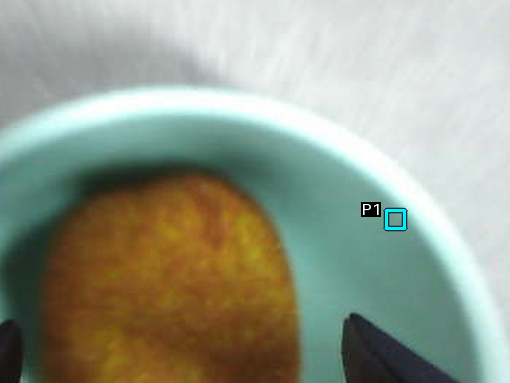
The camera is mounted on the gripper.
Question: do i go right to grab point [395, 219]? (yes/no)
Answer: Yes

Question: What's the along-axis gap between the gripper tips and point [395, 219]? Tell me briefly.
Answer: 1.1 cm more.

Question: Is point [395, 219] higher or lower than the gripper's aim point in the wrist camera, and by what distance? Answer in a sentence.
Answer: Move 1.8 cm up.

